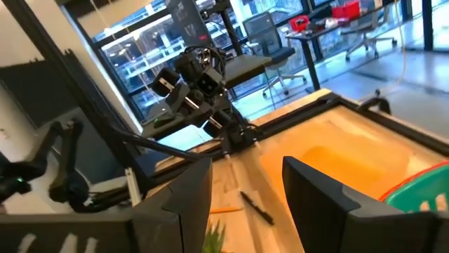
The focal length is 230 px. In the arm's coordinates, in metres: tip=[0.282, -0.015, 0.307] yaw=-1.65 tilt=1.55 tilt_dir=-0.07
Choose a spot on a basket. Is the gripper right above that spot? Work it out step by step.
Basket: at (421, 188)
Spot straight below the gripper: below the image
Offset right in the image ≈ 0.186 m
Offset up in the image ≈ 0.171 m
Image right, in the arm's axes = (cos(yaw), sin(yaw)) = (cos(-1.65), sin(-1.65)) = (-0.079, -0.997)
Image up, in the arm's axes = (-sin(yaw), cos(yaw)) = (0.997, -0.079)
Move = offset right × image right + offset up × image up = 0.186 × (-0.079, -0.997) + 0.171 × (0.997, -0.079) = (0.156, -0.199) m
New position = tip + move = (0.282, -0.015) + (0.156, -0.199) = (0.438, -0.214) m
Distance to move = √(0.156² + (-0.199)²) = 0.253 m
Lined up (within 0.02 m)? 0.253 ≥ 0.02, so no
